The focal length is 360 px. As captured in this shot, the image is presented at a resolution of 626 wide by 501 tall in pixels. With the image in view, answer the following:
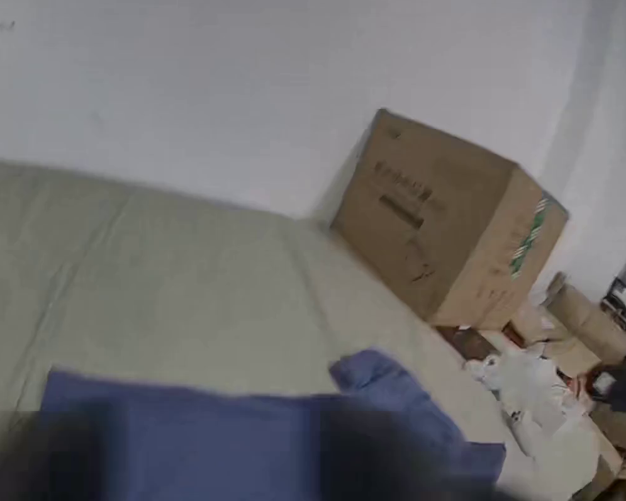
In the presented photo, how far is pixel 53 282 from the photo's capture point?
0.46 m

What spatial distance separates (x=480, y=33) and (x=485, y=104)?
1.058 ft

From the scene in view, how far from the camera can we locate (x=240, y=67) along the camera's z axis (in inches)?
38.79

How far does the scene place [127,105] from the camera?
0.88 metres

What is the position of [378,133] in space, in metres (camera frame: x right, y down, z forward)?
(0.259, -0.429, 1.298)

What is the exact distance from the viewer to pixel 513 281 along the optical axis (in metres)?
1.11

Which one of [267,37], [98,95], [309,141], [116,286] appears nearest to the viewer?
[116,286]

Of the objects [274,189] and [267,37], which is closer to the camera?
[267,37]

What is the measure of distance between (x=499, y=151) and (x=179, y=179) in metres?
1.55

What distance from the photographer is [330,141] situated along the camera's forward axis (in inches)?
49.76

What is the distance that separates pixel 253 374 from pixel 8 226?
554mm

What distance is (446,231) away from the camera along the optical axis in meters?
1.00

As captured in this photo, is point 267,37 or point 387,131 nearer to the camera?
point 267,37

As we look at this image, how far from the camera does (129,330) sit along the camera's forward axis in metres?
0.47

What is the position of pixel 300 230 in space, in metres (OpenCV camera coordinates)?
(-0.042, -0.070, 1.233)

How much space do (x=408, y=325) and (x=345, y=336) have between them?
271mm

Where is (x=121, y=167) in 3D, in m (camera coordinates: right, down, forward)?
(-0.572, -0.259, 0.956)

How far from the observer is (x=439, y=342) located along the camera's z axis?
926 mm

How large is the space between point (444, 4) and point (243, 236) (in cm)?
121.4

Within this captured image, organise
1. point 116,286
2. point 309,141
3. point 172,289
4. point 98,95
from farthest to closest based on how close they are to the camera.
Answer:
point 309,141
point 98,95
point 172,289
point 116,286

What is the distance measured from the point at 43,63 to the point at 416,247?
1213 mm

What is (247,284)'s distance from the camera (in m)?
0.75

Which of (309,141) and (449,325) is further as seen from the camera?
(309,141)
